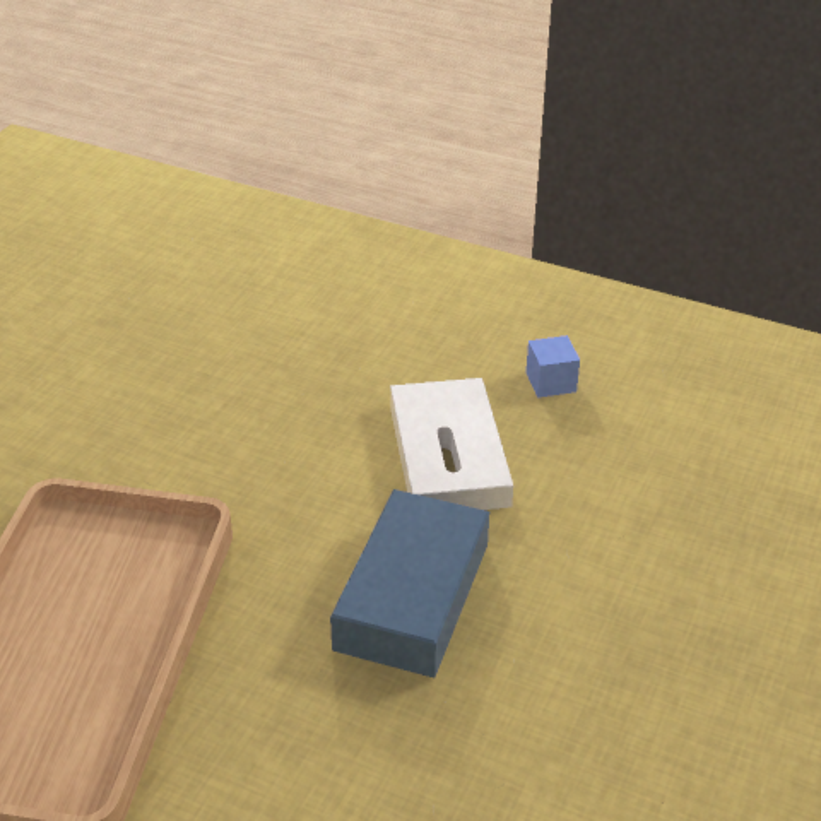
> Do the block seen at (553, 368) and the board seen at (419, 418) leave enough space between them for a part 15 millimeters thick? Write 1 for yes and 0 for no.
1
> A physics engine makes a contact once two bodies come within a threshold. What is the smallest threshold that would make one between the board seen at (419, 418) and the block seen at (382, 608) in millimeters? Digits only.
8
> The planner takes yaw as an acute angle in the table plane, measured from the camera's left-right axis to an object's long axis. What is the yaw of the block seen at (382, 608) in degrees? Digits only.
72
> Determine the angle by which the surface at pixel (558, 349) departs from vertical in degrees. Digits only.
90
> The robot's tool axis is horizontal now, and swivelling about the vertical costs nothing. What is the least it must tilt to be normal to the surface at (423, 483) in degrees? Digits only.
90
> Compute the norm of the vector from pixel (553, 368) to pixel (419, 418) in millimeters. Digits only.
79
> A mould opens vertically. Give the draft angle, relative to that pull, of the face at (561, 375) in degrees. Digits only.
0
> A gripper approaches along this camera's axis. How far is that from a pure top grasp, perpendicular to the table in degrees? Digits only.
50
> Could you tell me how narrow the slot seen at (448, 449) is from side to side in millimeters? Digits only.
8
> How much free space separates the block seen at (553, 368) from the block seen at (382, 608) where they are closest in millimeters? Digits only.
115
